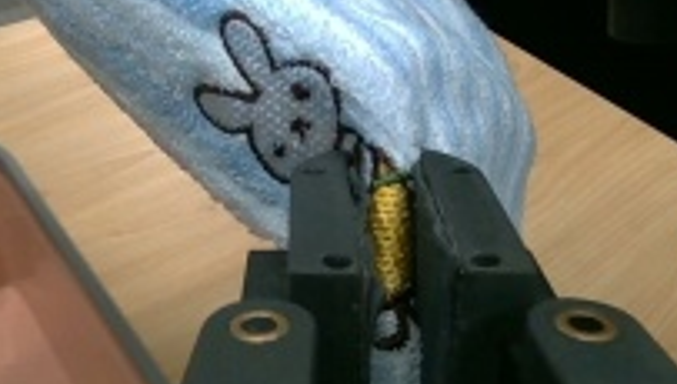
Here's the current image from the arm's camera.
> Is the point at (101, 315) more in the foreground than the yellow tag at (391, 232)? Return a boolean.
false
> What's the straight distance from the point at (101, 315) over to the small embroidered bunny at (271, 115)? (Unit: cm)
15.7 centimetres
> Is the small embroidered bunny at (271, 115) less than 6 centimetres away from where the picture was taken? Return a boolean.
false
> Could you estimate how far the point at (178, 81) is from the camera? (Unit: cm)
12.7 centimetres
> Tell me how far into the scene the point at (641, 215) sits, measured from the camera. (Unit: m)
0.461 metres
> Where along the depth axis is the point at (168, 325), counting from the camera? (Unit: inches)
13.9 inches
